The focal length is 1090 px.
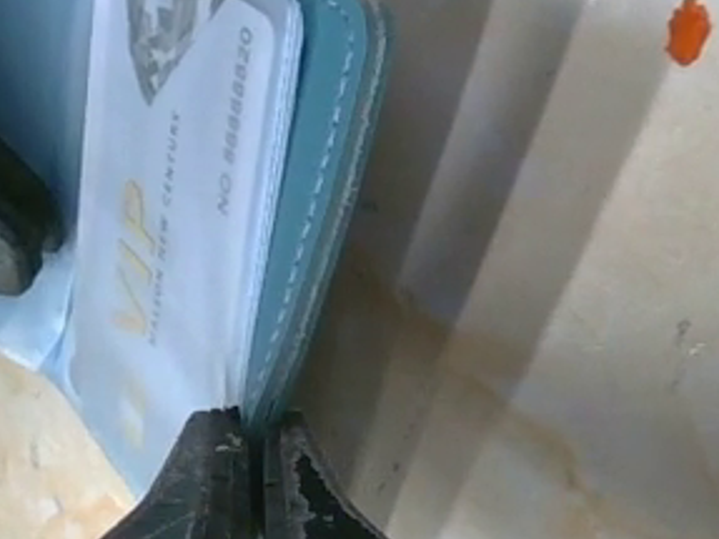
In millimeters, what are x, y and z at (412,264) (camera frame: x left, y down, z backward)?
(-7, -1, -152)

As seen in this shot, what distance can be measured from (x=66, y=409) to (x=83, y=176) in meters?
0.063

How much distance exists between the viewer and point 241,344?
0.453 ft

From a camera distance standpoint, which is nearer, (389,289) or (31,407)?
(389,289)

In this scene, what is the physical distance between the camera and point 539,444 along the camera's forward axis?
142 mm

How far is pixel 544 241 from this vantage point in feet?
0.451

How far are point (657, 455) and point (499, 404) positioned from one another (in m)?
0.022

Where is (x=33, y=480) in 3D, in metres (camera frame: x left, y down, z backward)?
(0.071, 0.046, -0.229)

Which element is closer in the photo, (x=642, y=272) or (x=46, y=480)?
(x=642, y=272)

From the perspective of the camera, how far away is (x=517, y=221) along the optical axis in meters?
0.140

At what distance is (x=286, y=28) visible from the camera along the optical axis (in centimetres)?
12.3

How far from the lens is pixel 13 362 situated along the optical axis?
0.678 ft

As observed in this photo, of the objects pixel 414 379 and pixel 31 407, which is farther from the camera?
pixel 31 407

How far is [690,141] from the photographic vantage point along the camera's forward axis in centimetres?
12.3

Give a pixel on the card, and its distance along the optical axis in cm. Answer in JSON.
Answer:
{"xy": [189, 166], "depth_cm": 14.6}

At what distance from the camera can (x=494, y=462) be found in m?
0.147

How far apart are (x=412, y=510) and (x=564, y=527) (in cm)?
2.5

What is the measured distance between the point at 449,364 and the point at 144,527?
2.42 inches
